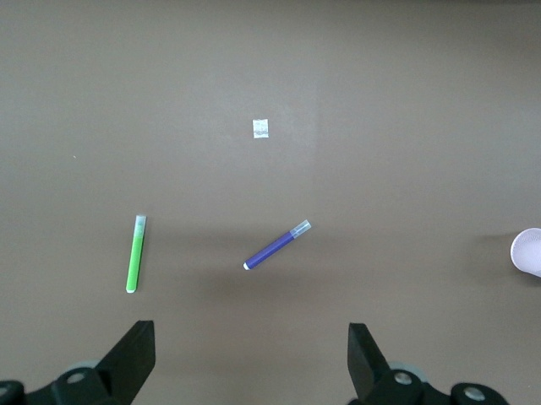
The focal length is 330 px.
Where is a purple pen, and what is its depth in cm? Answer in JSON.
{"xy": [303, 227], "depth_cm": 55.5}
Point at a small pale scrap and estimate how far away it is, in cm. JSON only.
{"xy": [259, 124], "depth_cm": 53.4}
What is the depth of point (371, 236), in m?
0.564
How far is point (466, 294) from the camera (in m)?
0.585
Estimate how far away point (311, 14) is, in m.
0.517
